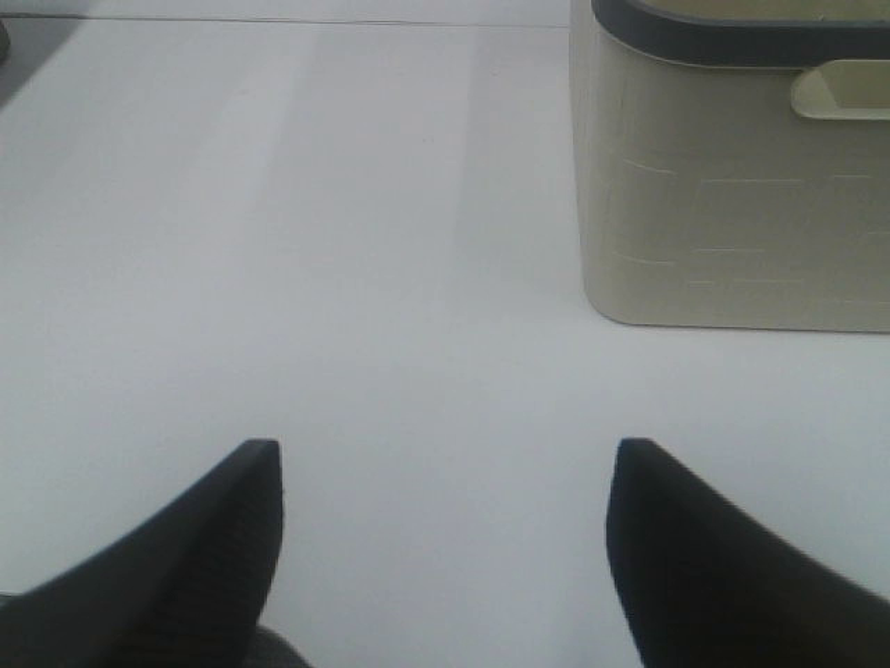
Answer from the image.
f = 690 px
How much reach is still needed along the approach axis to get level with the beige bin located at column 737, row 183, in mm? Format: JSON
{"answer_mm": 218}
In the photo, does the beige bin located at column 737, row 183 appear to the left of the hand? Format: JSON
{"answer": false}
